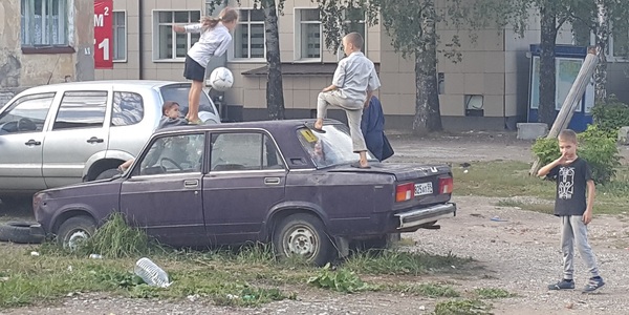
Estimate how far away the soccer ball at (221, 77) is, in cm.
1363.3
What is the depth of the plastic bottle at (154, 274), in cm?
957.0
